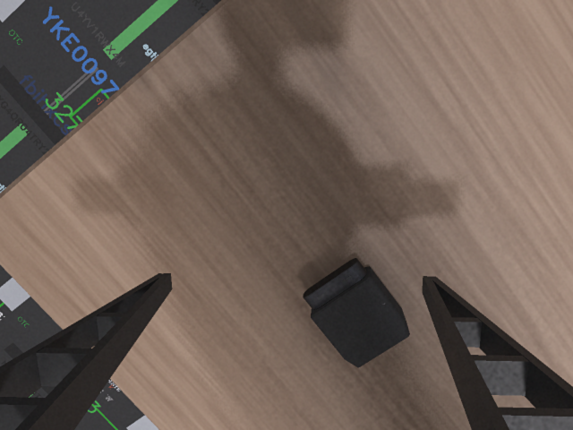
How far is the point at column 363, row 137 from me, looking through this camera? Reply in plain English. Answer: I'd say 18.5 centimetres.
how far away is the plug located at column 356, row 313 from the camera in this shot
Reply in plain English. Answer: Somewhere near 19.0 centimetres.
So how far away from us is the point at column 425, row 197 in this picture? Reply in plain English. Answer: About 18.9 centimetres.
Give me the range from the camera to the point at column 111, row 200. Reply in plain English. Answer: Roughly 20.1 centimetres.
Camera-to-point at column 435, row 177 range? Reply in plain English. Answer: 18.7 centimetres, roughly.
